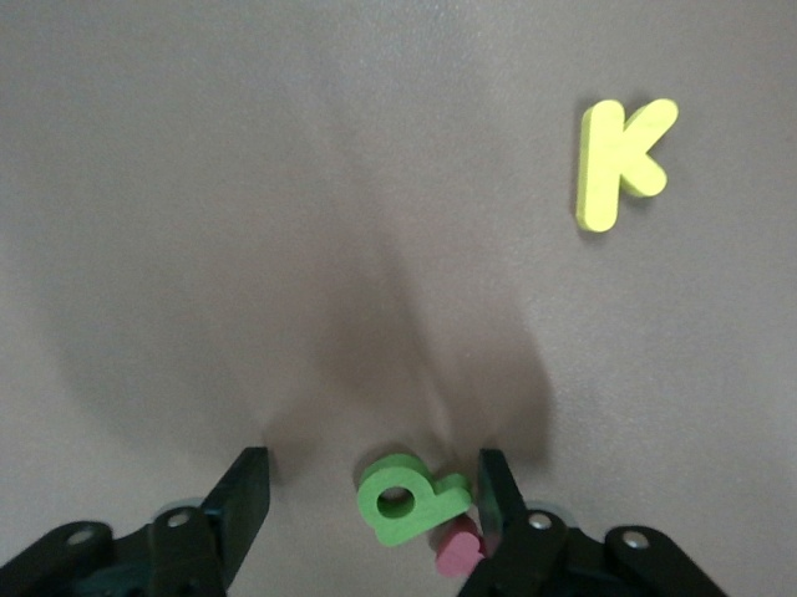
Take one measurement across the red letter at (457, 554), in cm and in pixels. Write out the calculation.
Actual size ~ 1.7 cm
Endpoints: (443, 575), (476, 529)
Size in pixels = sqrt((476 - 443)**2 + (575 - 529)**2) = 57 px
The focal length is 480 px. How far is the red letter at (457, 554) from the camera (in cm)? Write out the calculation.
Depth = focal length * actual size / size in pixels = 480 * 1.7 / 57 = 14.3 cm
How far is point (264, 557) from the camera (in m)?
0.156
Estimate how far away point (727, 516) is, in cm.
14.5
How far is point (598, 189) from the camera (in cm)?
12.5
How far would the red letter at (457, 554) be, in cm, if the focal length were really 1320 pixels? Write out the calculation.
Depth = focal length * actual size / size in pixels = 1320 * 1.7 / 57 = 39.4 cm
